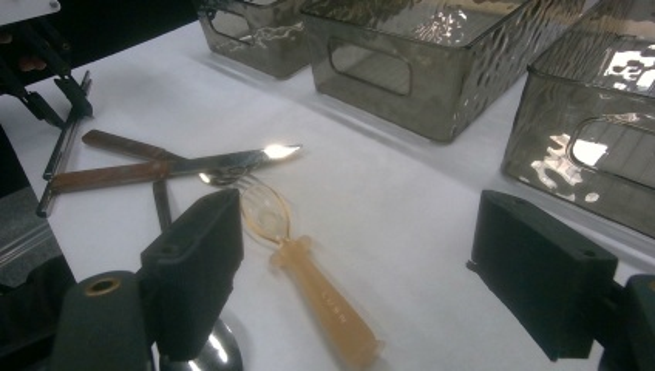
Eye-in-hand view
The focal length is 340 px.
### distance from camera to the translucent amber plastic spoon @ (305, 271) (millimetres)? Leave out the unit.
190

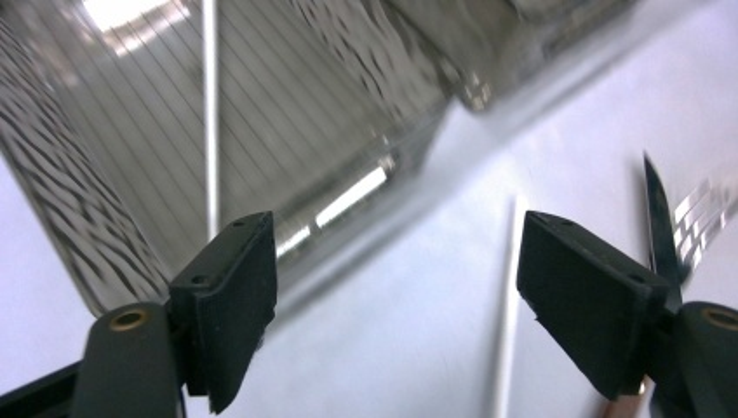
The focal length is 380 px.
### distance from camera to point (564, 281) (millimetres)? Leave out the unit.
83

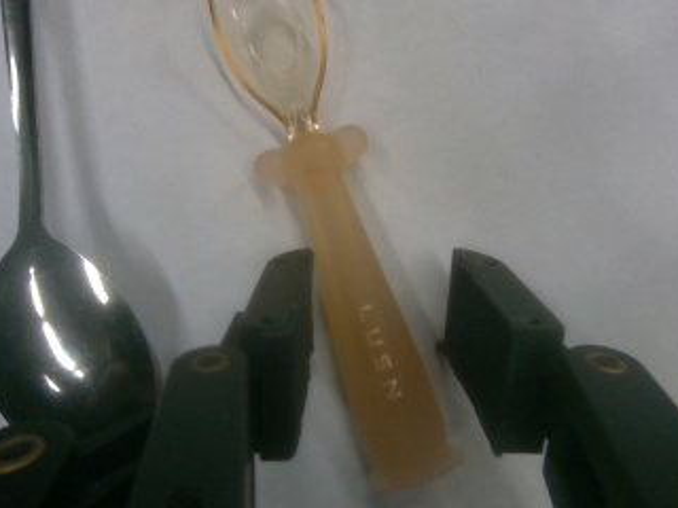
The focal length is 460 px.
### distance from camera to the steel spoon @ (62, 327) (millimetres)? Leave out the unit.
102

